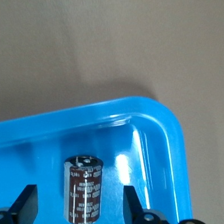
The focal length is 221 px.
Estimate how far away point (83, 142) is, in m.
0.182
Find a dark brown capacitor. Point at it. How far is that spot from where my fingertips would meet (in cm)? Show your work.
Where the fingertips would meet: pixel (79, 202), depth ≈ 16.4 cm
Dark brown capacitor: pixel (84, 190), depth ≈ 16.1 cm
Forward = object depth - fingertip depth = 16.1 - 16.4 = -0.3 cm
Right of the fingertips ≈ 0.4 cm
Down from the fingertips ≈ -1.0 cm
Distance = √(forward² + right² + down²) = √((-0.3)² + 0.4² + (-1.0)²) = 1.1 cm
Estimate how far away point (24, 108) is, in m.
0.178
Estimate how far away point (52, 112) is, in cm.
14.7
